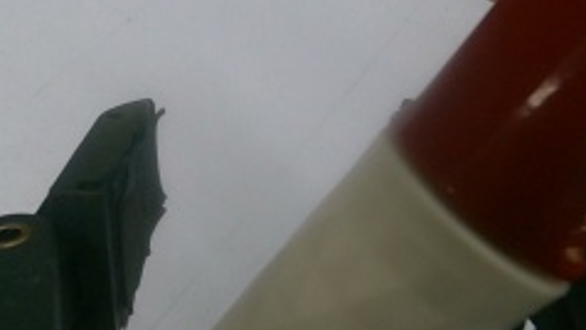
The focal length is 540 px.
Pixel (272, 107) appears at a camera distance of 0.265 meters.
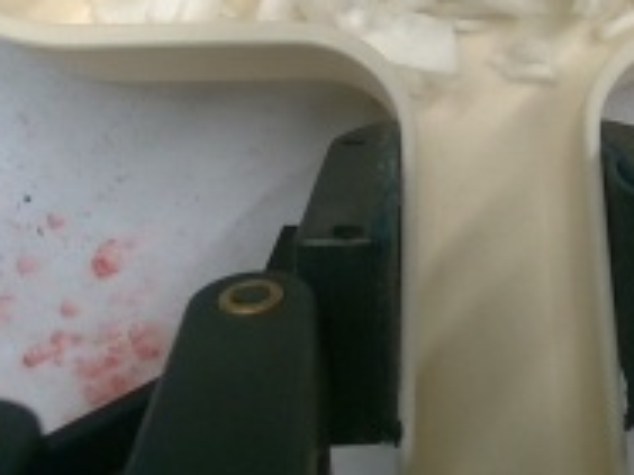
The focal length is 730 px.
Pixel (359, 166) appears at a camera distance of 0.086 meters.
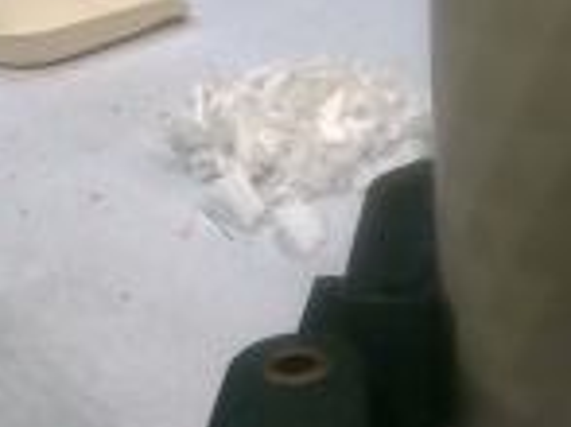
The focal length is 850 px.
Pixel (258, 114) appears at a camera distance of 0.392 meters.
